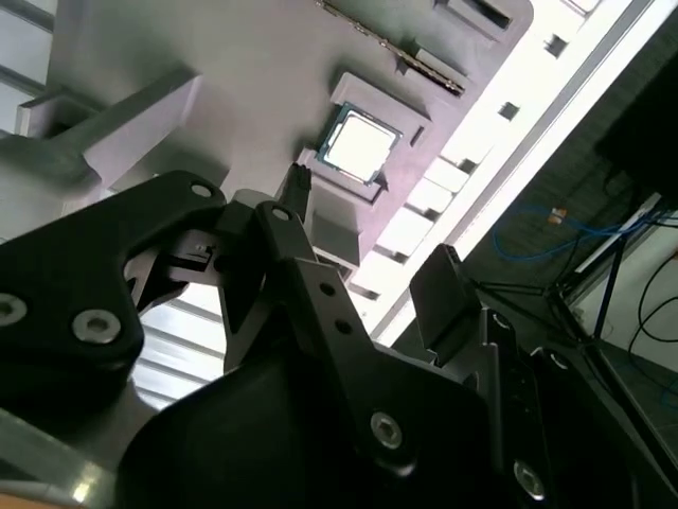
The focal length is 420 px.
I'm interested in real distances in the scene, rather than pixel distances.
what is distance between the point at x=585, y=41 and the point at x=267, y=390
approx. 0.257 m
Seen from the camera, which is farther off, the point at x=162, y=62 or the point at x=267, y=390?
the point at x=162, y=62
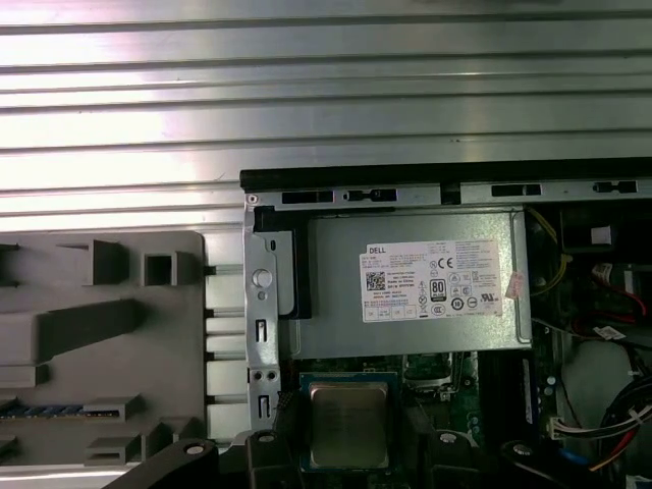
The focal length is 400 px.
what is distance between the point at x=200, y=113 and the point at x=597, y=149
approx. 0.386 m
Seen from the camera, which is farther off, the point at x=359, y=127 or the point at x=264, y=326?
the point at x=359, y=127
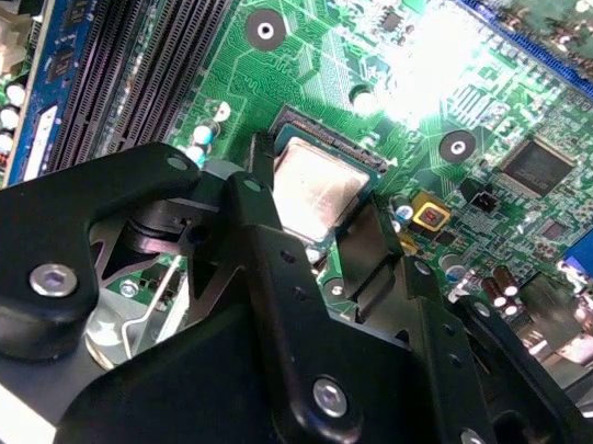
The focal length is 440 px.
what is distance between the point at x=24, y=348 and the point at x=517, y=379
approx. 0.103 m
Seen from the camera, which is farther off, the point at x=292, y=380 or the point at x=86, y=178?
the point at x=86, y=178
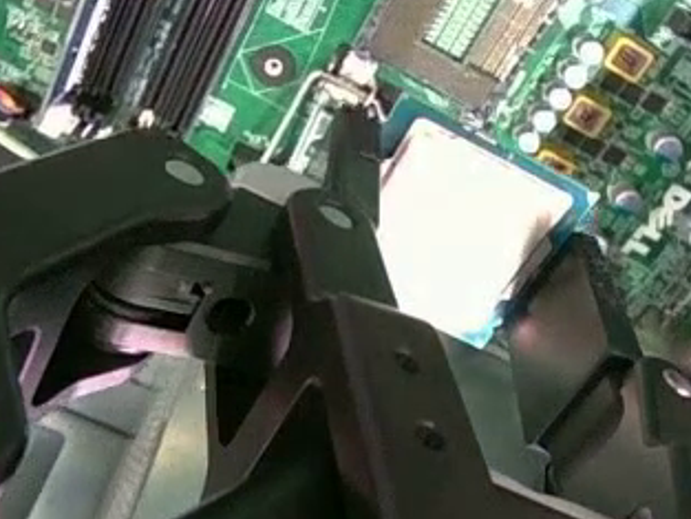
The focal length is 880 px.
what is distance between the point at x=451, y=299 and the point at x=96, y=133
approx. 0.129 m
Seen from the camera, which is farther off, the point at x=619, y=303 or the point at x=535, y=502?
the point at x=619, y=303
